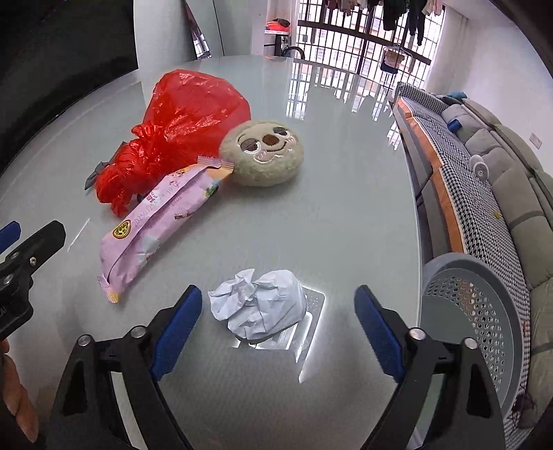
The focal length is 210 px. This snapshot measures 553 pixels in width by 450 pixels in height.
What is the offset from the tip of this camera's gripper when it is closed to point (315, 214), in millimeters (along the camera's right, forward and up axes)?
(30, 41, 54)

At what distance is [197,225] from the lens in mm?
155

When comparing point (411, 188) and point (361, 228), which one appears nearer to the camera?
point (361, 228)

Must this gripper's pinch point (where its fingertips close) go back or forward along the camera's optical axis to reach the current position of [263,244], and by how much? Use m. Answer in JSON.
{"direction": "forward", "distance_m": 0.021}

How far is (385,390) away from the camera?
95 millimetres

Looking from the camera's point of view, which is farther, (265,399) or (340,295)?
(340,295)

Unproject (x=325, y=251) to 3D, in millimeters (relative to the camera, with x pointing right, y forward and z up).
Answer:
(34, 151, -11)

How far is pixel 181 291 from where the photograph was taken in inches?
4.91

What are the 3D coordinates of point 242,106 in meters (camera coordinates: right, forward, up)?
(-0.031, 0.164, 0.116)

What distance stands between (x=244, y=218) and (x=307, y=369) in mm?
116

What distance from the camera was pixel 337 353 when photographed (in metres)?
0.11

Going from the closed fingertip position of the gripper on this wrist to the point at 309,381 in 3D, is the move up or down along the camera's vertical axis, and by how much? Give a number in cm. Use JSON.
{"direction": "down", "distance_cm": 4.7}

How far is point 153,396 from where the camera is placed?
3.9 centimetres

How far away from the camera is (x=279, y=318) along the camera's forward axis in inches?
4.07

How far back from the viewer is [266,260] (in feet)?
0.47

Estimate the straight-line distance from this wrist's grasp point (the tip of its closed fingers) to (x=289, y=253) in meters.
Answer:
0.03

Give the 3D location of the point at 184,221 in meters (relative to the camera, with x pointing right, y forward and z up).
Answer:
(-0.066, 0.140, 0.010)

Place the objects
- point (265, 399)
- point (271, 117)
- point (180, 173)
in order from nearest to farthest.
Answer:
point (265, 399)
point (180, 173)
point (271, 117)

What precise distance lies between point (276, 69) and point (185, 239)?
632 millimetres

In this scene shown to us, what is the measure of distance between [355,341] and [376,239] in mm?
85

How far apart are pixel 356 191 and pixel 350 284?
0.318ft

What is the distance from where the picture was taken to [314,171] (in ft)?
0.67

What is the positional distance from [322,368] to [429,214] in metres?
1.28

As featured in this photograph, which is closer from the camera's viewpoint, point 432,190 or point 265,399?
point 265,399

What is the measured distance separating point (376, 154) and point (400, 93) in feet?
8.31

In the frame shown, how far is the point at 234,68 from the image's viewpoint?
1.640 feet

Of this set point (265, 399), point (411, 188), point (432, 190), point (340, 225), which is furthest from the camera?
point (432, 190)
